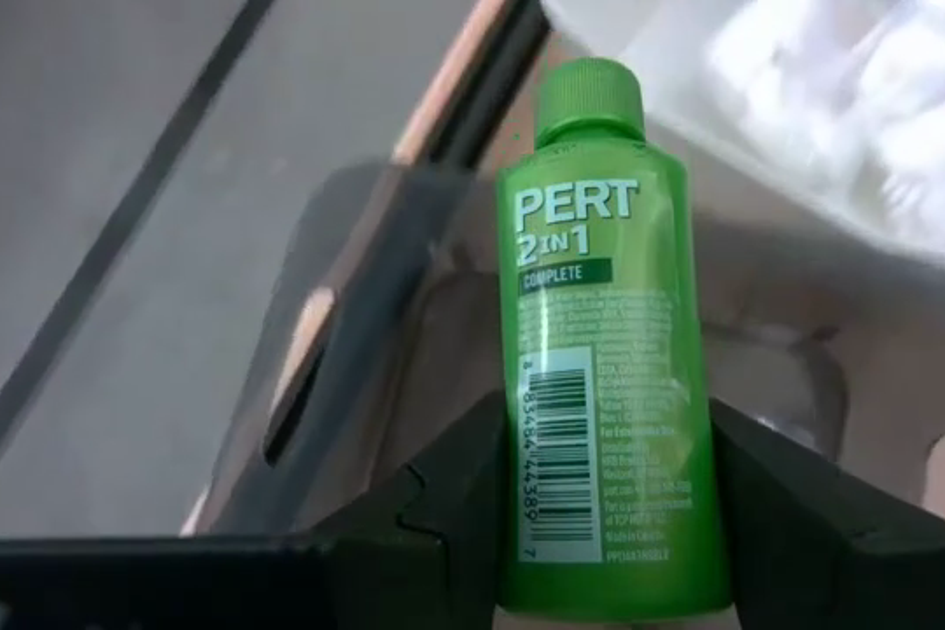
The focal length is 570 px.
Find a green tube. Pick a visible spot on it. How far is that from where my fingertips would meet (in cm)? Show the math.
Where the fingertips would meet: pixel (605, 420), depth ≈ 11.0 cm
Green tube: pixel (615, 552), depth ≈ 7.5 cm
Ahead = object depth − fingertip depth = 7.5 − 11.0 = -3.5 cm
Right of the fingertips ≈ -0.2 cm
Down from the fingertips ≈ 1.2 cm
Total distance = √(ahead² + right² + down²) = √((-3.5)² + (-0.2)² + 1.2²) = 3.7 cm
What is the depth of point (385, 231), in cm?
18.6
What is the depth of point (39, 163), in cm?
135.6
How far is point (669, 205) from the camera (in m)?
0.09
